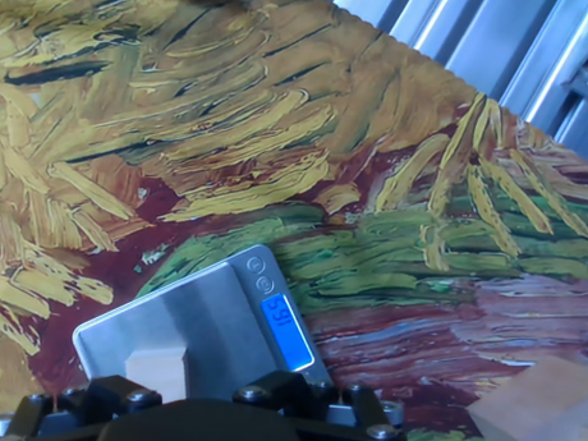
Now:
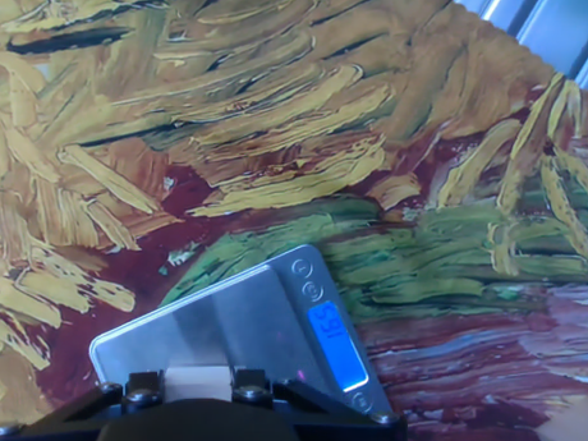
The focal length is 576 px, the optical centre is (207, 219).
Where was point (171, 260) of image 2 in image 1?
[145, 259]
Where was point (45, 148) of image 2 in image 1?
[36, 165]
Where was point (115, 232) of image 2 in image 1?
[96, 235]
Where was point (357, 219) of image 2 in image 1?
[304, 222]
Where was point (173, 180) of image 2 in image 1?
[146, 191]
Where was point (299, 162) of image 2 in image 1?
[255, 174]
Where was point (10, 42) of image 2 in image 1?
[7, 75]
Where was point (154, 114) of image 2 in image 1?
[129, 134]
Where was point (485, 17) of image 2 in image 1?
[415, 47]
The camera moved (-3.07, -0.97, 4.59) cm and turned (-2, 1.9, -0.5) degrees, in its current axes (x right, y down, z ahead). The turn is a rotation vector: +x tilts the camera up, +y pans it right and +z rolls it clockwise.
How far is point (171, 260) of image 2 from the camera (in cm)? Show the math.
Match in image 1: (145, 259)
Lens distortion: small
With the camera's turn undone = (145, 259) rotated by (2, -1.9, 0.5) degrees = (125, 238)
Disparity in x = 125 - 171 = -46 px
Pixels from centre = 125 - 207 = -82 px
Depth = (focal length · move right - pixels from centre · move ahead) / disparity = (576 · (-3.07) - (-82) · 4.59) / (-46) = (-1768.32 - (-376.38)) / (-46) = -1391.94 / (-46) = 30.3 cm
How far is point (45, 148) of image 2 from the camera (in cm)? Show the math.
Match in image 1: (36, 165)
Lens distortion: small
With the camera's turn undone = (36, 165) rotated by (2, -1.9, 0.5) degrees = (15, 142)
Disparity in x = 15 - 45 = -30 px
Pixels from centre = 15 - 207 = -192 px
Depth = (focal length · move right - pixels from centre · move ahead) / disparity = (576 · (-3.07) - (-192) · 4.59) / (-30) = (-1768.32 - (-881.28)) / (-30) = -887.04 / (-30) = 29.6 cm
